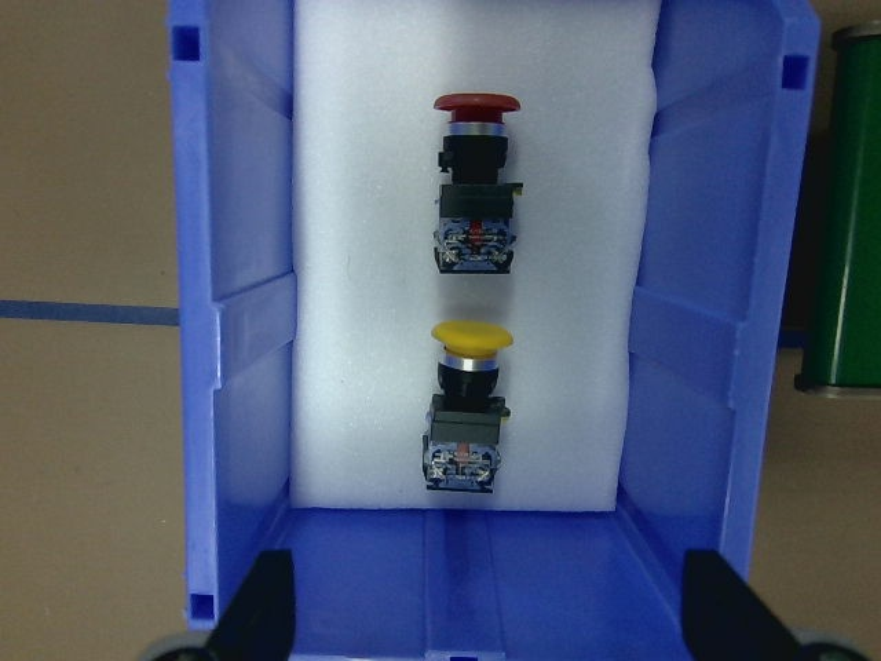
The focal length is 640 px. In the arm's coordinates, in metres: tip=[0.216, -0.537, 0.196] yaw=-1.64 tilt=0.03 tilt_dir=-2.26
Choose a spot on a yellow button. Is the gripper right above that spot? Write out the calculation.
Yellow button: pixel (465, 338)
Where the gripper would land: (466, 417)
Gap right in the picture ~ 0.001 m
Gap up in the picture ~ 0.037 m
Picture right, in the arm's axes = (cos(yaw), sin(yaw)) = (cos(-1.64), sin(-1.64)) = (-0.069, -0.998)
Picture up, in the arm's axes = (-sin(yaw), cos(yaw)) = (0.998, -0.069)
Move = gap right * picture right + gap up * picture up = 0.001 * (-0.069, -0.998) + 0.037 * (0.998, -0.069) = (0.037, -0.004) m
Goal = tip + move = (0.216, -0.537) + (0.037, -0.004) = (0.253, -0.541) m
Distance to move = sqrt(0.037**2 + (-0.004)**2) = 0.037 m
Lined up (within 0.02 m)? 0.037 >= 0.02, so no
